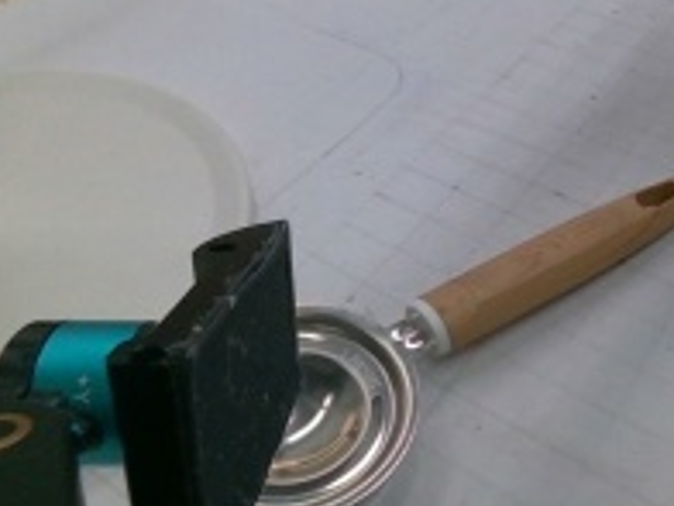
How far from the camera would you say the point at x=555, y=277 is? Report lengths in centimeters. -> 23.5
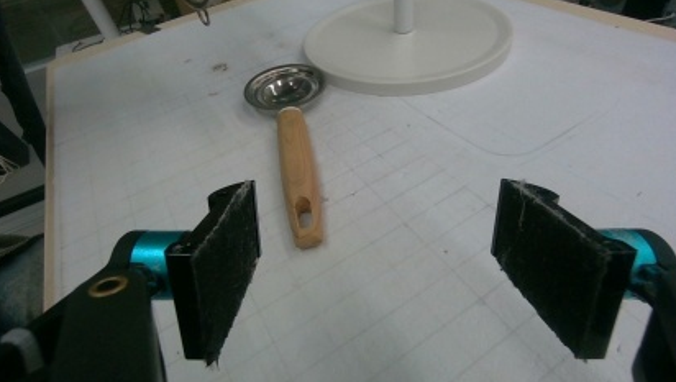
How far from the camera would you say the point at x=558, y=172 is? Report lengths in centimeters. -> 22.1
